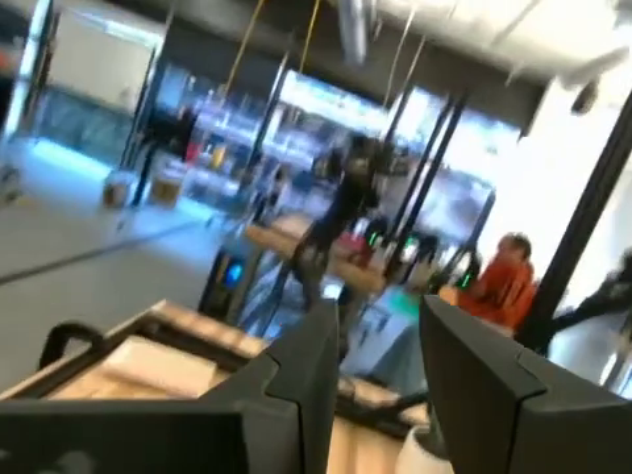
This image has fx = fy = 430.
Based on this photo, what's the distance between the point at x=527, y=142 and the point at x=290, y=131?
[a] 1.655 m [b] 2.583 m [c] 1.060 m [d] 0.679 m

[b]

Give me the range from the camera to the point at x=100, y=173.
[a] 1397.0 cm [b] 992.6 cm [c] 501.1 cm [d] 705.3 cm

[c]

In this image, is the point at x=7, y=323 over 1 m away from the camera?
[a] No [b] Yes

[b]

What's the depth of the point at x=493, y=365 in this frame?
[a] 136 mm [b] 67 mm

[b]

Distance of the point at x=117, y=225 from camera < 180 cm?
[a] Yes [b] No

[b]

